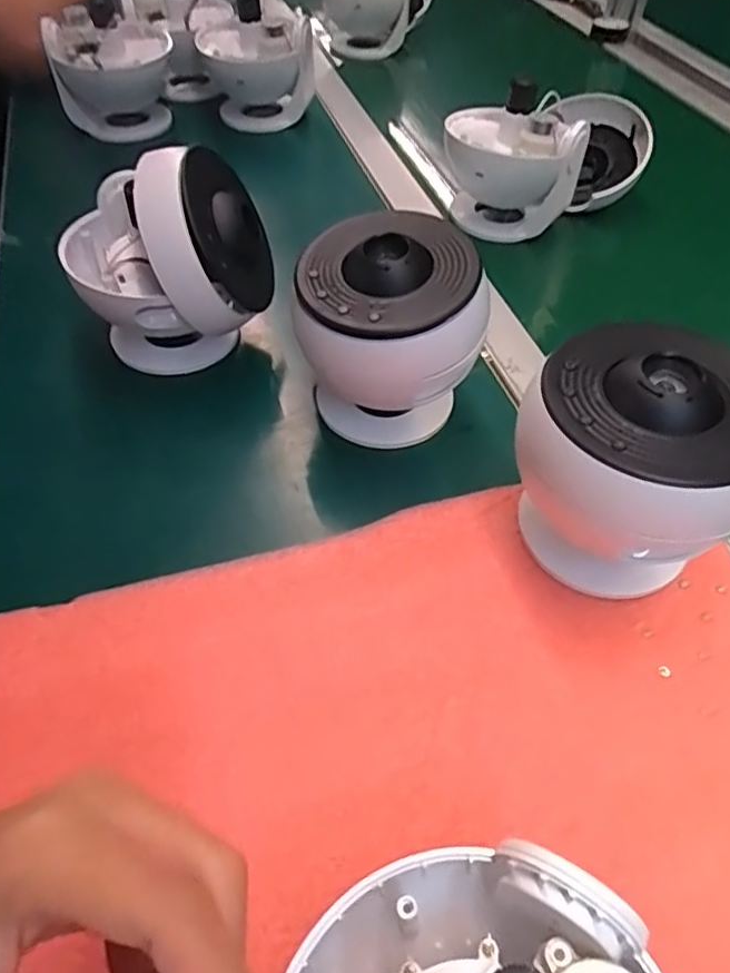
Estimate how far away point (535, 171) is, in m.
0.529
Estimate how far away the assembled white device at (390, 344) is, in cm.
39.2
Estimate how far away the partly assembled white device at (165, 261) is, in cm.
43.6
